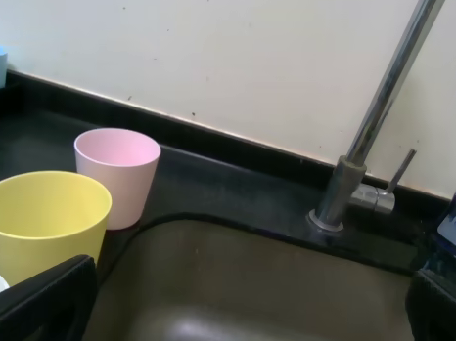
**When laying out callouts, which side of the pink cup located at (117,153), right or left, is nearer the gripper?**
Right

**Does moving the pink cup located at (117,153) a short way to the right in the image take it farther from the faucet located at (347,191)?**
No

**With x increasing toward the image's left edge, which of the yellow cup located at (43,208) or the faucet has the larger x?**
The yellow cup

**Which wording, closer to or farther from, turns 'the faucet is ___ the lens than the yellow cup located at (43,208)' into an incorrect statement?**
Closer to

**If the gripper traveled in a straight line from the camera to each object, which trip would be shorter, the yellow cup located at (43,208) or the faucet?**
The yellow cup

